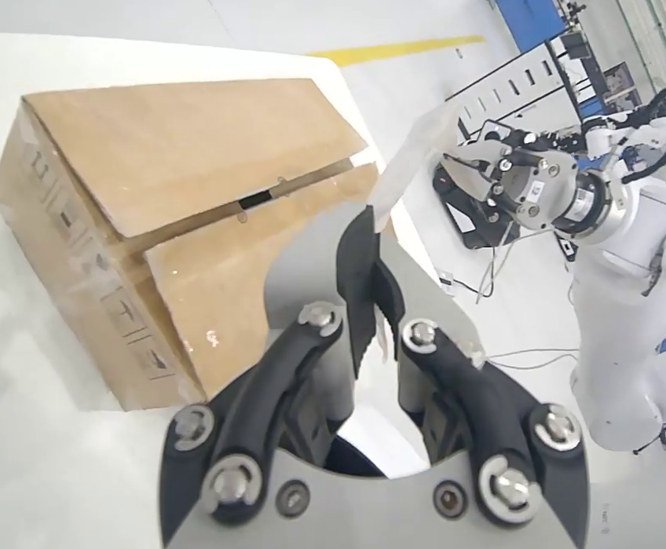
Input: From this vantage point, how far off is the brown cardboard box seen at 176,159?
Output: That's 11 inches.
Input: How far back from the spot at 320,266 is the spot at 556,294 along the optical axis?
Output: It's 134 inches deeper.
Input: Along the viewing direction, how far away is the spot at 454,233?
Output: The spot at 454,233 sits about 95 inches away.
